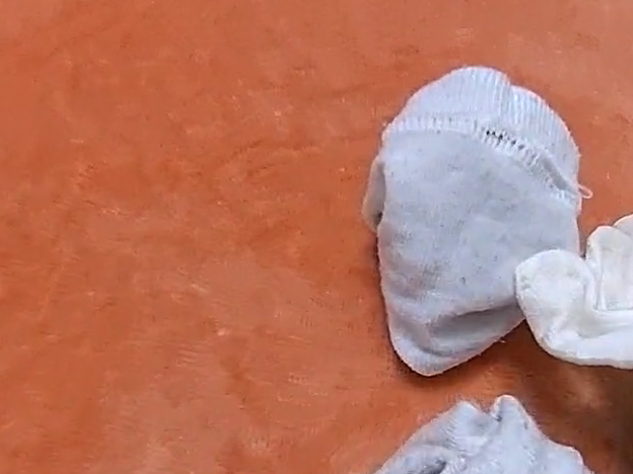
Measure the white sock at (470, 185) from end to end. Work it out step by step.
Actual size: about 6.5 cm
Edges: (447, 75), (503, 334)
Size in pixels = sqrt((503 - 447)^2 + (334 - 75)^2) = 265 px
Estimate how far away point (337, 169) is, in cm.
17.9
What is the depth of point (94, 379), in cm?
14.3
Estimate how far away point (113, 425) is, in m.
0.140
